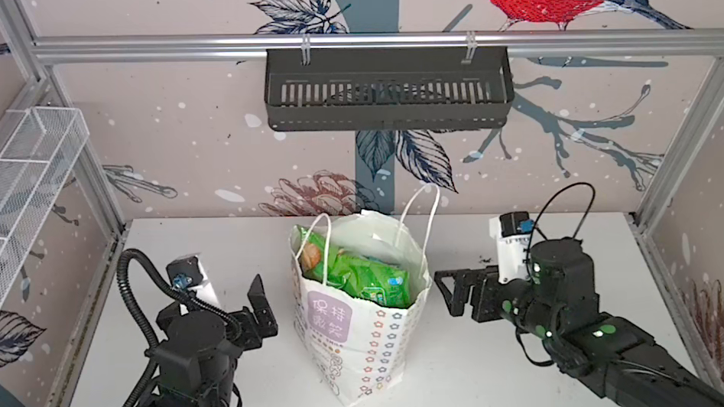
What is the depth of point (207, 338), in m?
0.556
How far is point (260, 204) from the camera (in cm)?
124.3
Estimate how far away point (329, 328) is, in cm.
82.7
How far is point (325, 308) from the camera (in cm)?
80.6
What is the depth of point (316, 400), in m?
0.956
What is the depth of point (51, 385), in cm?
102.8
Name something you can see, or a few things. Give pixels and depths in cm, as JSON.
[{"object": "printed white paper bag", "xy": [358, 303], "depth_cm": 77.8}, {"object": "large green chip bag", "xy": [319, 260], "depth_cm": 84.5}]
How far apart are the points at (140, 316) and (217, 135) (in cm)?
65.1
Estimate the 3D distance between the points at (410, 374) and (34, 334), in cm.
66.6
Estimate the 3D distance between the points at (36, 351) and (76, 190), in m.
0.340
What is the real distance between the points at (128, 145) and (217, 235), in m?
0.254
